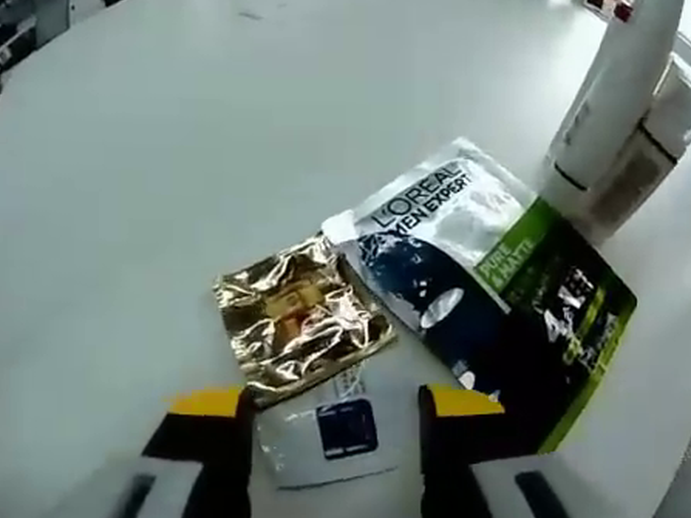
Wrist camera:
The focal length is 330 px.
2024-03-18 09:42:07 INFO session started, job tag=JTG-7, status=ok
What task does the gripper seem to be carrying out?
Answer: Picking up small packets
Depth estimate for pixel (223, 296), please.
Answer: ~14.1 centimeters.
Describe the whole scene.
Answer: A gripper with black and yellow fingertips reaches over a pale tabletop. In front of it lie a shiny gold packet, a small whitish packet with a dark square, and a larger L'Oréal Men Expert packet in silver, black and green. Some white objects with dark bands are at the upper right.
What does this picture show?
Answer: It shows a gripper's view of several flat packets lying close together on a pale surface.
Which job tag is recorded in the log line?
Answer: The recorded job tag is JTG-7.
